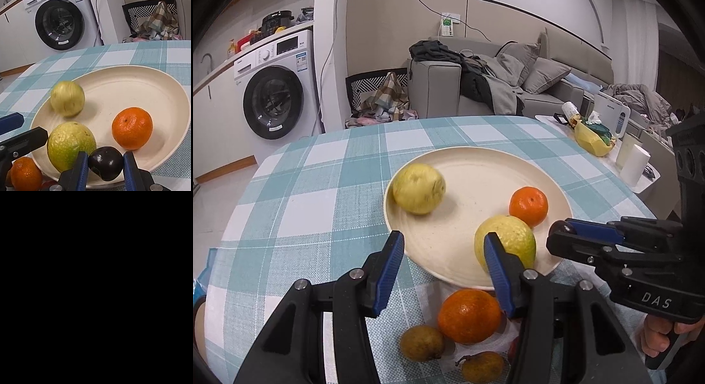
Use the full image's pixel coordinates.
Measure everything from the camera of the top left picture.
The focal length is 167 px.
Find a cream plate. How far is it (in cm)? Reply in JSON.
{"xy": [146, 81], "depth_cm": 23.3}
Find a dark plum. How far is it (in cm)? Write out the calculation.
Pixel: (106, 163)
Endpoints: (93, 151), (120, 173)
Apparent size = sqrt((120 - 93)^2 + (173 - 151)^2) = 35 px
Real size: about 2.5 cm
Depth = focal length * real size / apparent size = 167 * 2.5 / 35 = 11.9 cm
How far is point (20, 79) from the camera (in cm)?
44.3
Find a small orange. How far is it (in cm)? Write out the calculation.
Pixel: (132, 128)
Endpoints: (117, 143), (147, 112)
Apparent size = sqrt((147 - 117)^2 + (143 - 112)^2) = 43 px
Real size: about 4.0 cm
Depth = focal length * real size / apparent size = 167 * 4.0 / 43 = 15.5 cm
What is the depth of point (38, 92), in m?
0.337
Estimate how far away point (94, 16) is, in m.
1.133
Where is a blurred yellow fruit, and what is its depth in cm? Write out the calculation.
Pixel: (68, 98)
Endpoints: (67, 80), (67, 117)
Apparent size = 117 - 80 = 37 px
Real size: about 4.9 cm
Depth = focal length * real size / apparent size = 167 * 4.9 / 37 = 22.1 cm
